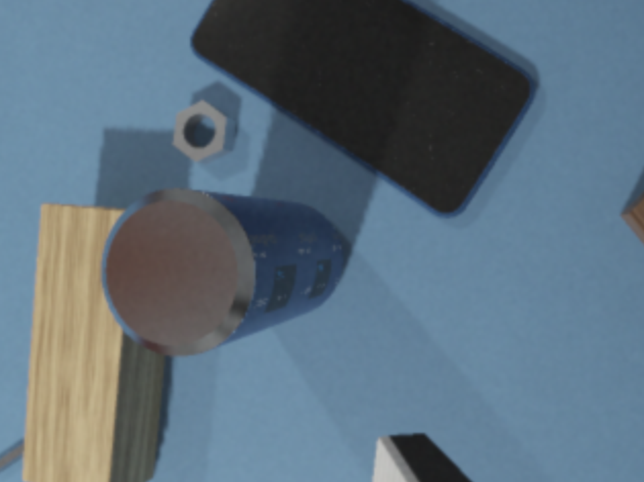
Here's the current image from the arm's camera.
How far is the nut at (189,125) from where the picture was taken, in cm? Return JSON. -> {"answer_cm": 37.0}
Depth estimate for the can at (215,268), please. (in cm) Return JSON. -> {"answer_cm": 23.4}
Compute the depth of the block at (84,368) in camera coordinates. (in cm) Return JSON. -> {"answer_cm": 34.0}
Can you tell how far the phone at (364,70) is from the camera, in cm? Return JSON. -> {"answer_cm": 35.0}
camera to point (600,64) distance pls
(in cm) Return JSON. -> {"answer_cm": 33.3}
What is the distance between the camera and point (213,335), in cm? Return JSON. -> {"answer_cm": 23.6}
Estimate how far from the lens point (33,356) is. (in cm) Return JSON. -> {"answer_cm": 34.7}
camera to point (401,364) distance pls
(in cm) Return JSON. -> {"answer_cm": 35.6}
